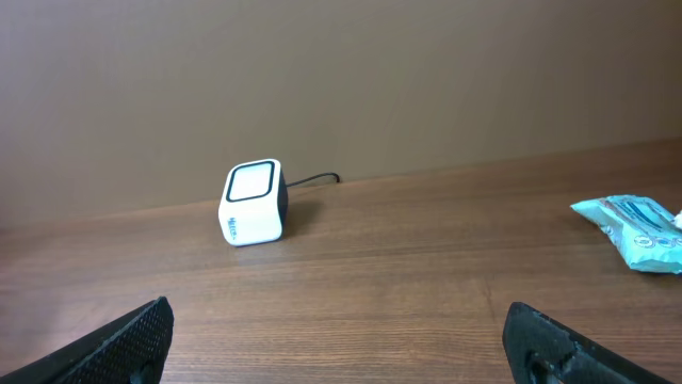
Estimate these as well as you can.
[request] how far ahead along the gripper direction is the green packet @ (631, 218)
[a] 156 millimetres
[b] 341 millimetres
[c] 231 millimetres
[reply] c
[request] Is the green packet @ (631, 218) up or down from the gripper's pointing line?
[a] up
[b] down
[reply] b
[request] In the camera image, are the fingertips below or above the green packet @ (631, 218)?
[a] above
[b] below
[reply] b
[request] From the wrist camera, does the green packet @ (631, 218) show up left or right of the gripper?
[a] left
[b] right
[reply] b
